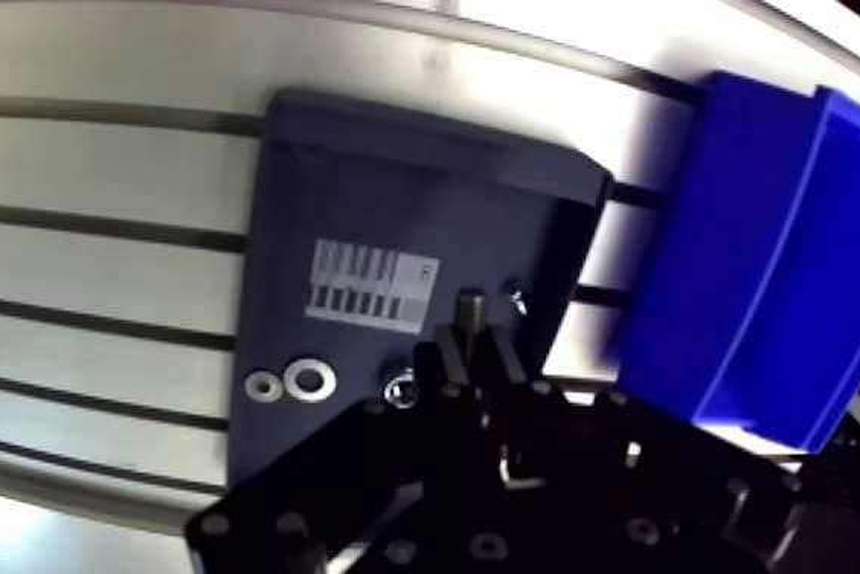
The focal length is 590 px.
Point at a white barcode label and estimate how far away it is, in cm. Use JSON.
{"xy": [371, 284], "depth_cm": 24.1}
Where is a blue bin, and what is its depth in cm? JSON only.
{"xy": [760, 260], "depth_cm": 17.0}
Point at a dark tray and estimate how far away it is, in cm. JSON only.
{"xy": [378, 200], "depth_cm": 22.4}
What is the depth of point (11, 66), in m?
0.196
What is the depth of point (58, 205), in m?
0.226
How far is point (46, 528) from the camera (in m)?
0.307
